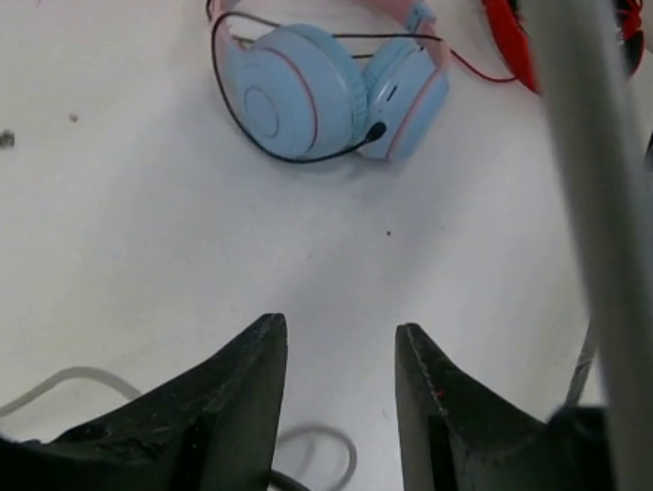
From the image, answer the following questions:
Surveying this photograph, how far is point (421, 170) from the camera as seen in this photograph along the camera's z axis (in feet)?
1.453

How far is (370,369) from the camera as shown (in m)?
0.355

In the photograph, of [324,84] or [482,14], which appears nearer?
[324,84]

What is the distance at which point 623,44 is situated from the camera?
1.859 ft

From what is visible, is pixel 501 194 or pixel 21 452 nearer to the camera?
pixel 21 452

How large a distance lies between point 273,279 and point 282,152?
0.082 metres

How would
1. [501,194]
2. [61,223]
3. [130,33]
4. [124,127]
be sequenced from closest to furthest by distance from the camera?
[61,223], [124,127], [130,33], [501,194]

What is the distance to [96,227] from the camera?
33.9cm

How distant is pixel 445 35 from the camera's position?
1.724 ft

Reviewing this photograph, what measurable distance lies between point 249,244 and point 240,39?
16.3 cm

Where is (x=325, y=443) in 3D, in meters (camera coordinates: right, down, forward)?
(0.000, 0.111, 0.326)

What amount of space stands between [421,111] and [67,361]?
252mm

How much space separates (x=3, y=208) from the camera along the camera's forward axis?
1.072 feet

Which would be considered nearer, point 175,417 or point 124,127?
point 175,417

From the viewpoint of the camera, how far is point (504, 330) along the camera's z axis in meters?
0.402

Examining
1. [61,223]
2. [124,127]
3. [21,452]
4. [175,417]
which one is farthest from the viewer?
[124,127]

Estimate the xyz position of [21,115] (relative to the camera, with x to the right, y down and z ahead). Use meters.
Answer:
(-0.179, -0.076, 0.355)

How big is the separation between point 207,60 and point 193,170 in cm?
9.4

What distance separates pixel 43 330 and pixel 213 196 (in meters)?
0.125

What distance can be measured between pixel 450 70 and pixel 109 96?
281 millimetres

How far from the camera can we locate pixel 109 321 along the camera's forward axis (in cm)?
31.8

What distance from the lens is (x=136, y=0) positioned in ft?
1.388

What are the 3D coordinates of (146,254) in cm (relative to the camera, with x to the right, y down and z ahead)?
(-10.2, 0.5, 34.2)
